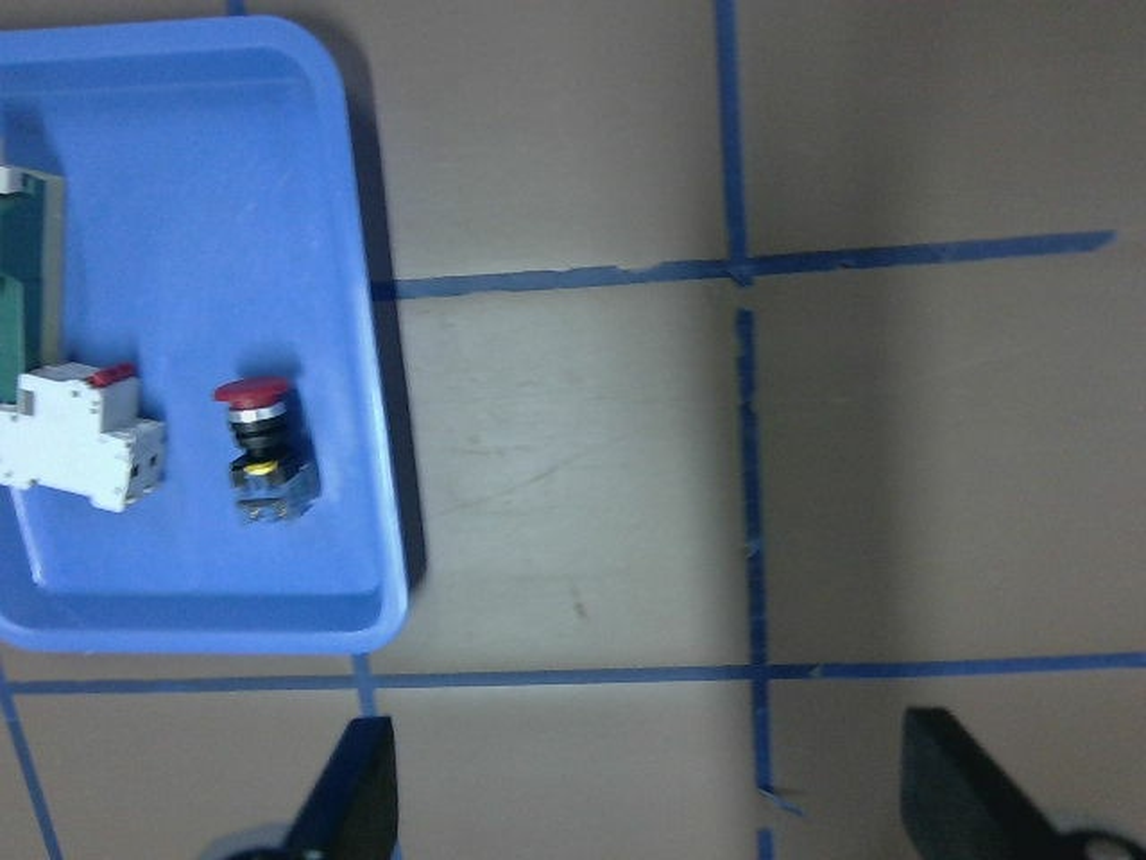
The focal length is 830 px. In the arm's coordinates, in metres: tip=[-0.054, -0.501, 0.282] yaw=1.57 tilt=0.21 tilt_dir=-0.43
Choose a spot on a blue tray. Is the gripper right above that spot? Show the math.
Blue tray: at (197, 135)
Where the gripper would land: (648, 382)
Error right in the image ≈ -0.227 m
Error up in the image ≈ 0.126 m
Image right, in the arm's axes = (cos(yaw), sin(yaw)) = (cos(1.57), sin(1.57)) = (0.001, 1.000)
Image up, in the arm's axes = (-sin(yaw), cos(yaw)) = (-1.000, 0.001)
Move = error right · image right + error up · image up = -0.227 · (0.001, 1.000) + 0.126 · (-1.000, 0.001) = (-0.126, -0.227) m
Goal = tip + move = (-0.054, -0.501) + (-0.126, -0.227) = (-0.180, -0.728) m
Distance to move = √((-0.126)² + (-0.227)²) = 0.260 m
Lined up (within 0.02 m)? 0.260 ≥ 0.02, so no
